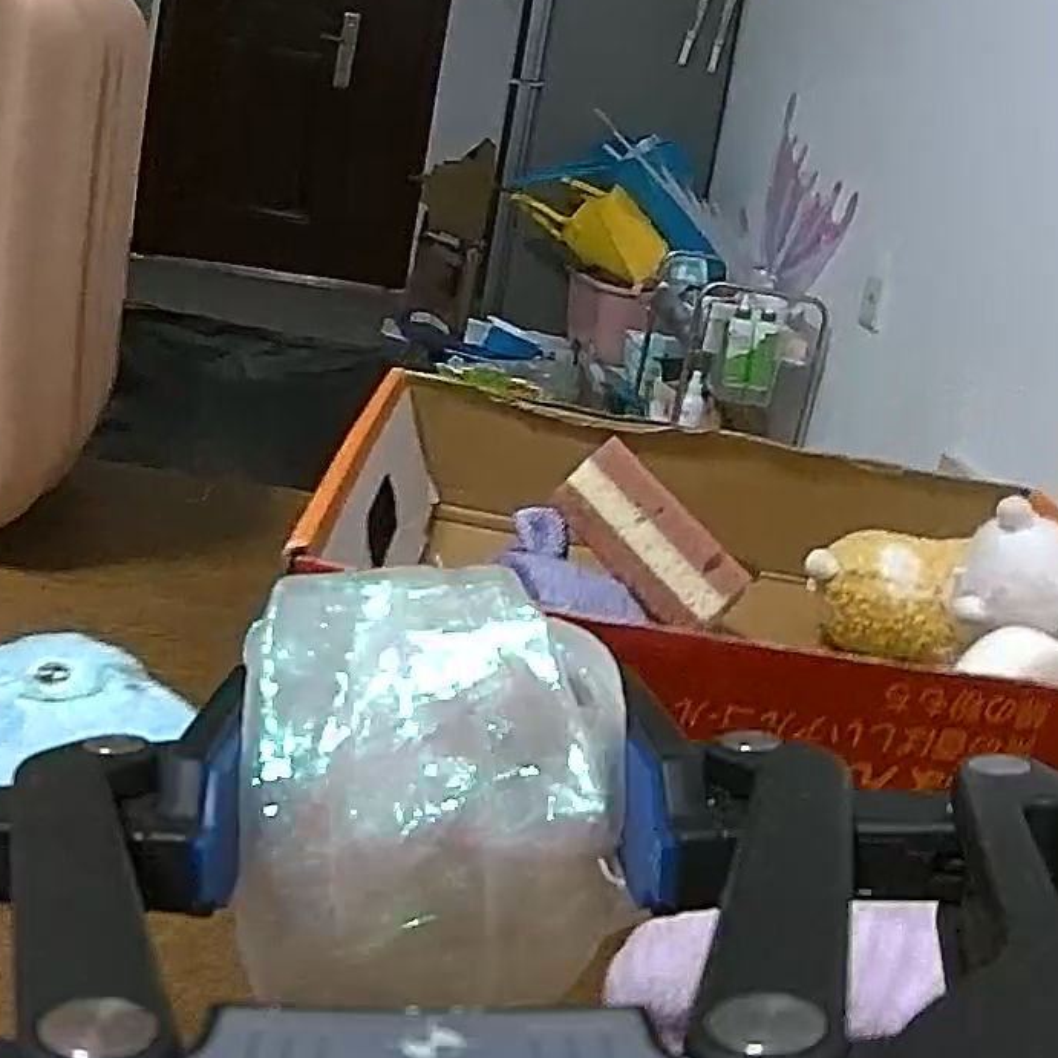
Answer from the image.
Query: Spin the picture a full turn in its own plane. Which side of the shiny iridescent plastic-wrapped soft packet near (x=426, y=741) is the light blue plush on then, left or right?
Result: left
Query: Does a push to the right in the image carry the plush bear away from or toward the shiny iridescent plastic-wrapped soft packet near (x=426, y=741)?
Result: away from
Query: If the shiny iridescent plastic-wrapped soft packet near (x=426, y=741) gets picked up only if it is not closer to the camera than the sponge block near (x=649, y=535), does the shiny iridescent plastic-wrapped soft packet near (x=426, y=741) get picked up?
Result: no
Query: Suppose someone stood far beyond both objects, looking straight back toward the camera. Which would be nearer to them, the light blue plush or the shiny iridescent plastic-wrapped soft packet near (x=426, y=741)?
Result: the light blue plush
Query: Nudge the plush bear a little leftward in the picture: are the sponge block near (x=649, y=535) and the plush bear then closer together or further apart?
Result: closer together
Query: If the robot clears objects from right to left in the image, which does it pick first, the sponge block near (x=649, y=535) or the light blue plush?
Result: the sponge block
